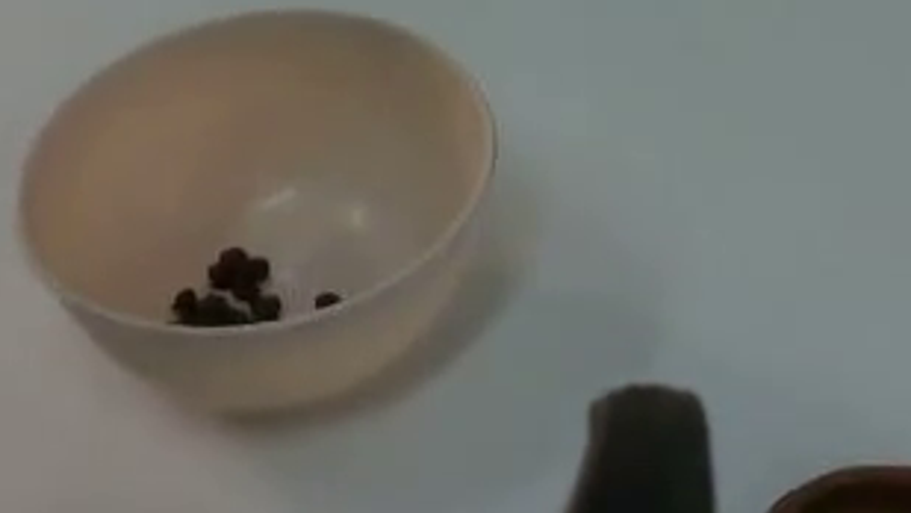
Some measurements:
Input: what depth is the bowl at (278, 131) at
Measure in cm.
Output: 61.2 centimetres
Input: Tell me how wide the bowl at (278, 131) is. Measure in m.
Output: 0.141 metres
